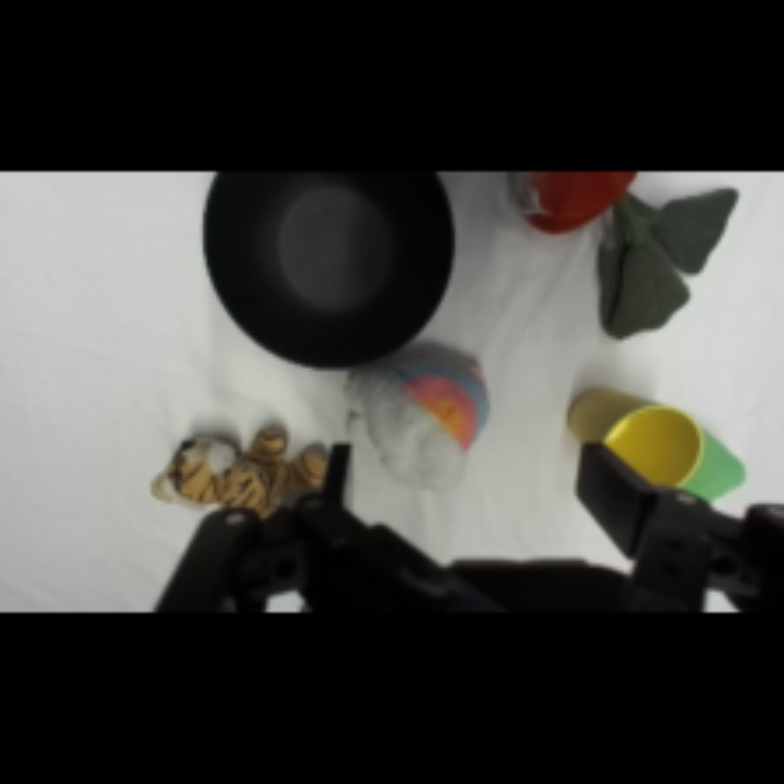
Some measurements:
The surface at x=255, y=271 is 0.02 metres above the table.
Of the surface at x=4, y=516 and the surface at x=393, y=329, the surface at x=393, y=329 is higher.
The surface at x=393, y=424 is 0.06 metres above the table.
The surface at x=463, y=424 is 0.06 metres above the table.
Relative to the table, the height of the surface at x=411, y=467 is 0.06 metres.
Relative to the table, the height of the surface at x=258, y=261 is 0.02 metres.
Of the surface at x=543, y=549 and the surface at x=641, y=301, the surface at x=543, y=549 is lower.
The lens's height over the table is 0.38 metres.
